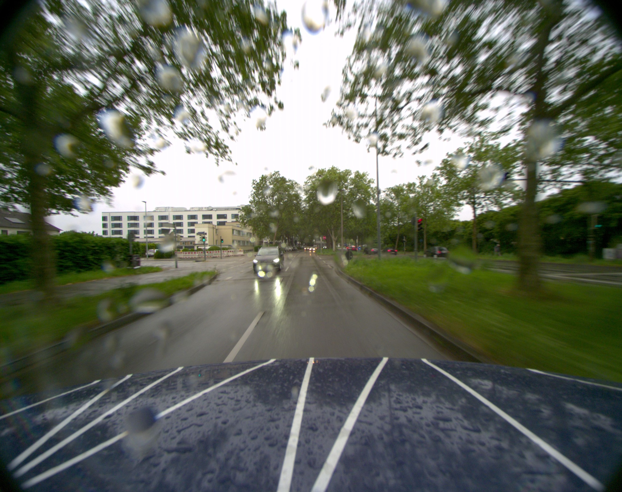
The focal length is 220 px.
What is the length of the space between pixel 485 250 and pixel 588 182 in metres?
16.6

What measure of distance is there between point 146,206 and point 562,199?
4949 cm

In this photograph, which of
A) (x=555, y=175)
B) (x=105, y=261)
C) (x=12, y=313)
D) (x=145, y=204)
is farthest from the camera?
(x=145, y=204)

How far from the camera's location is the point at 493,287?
7419 millimetres

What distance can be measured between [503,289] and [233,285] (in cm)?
1044

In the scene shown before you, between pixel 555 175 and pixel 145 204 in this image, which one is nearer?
pixel 555 175

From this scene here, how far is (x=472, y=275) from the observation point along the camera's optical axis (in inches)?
375

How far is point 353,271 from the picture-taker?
1157cm

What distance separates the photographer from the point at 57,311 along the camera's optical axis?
5200 mm

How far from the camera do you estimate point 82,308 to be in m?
5.96

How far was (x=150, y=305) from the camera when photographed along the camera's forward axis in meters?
6.18

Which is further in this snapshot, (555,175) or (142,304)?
(555,175)

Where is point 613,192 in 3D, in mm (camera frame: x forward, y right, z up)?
(16844, 23256, 4301)

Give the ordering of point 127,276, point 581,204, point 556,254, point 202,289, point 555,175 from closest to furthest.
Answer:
point 202,289, point 127,276, point 555,175, point 581,204, point 556,254

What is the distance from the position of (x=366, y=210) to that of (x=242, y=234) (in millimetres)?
36089

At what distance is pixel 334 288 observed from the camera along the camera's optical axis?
362 inches

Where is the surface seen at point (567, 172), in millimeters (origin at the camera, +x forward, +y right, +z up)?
(15871, 18572, 5477)

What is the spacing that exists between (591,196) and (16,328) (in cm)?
2845

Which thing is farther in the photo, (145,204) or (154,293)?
(145,204)

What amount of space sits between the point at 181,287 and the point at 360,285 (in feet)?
22.9

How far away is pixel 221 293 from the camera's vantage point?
864cm

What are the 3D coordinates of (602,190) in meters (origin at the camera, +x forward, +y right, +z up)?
(15.56, 20.69, 4.09)

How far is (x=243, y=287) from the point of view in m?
9.59
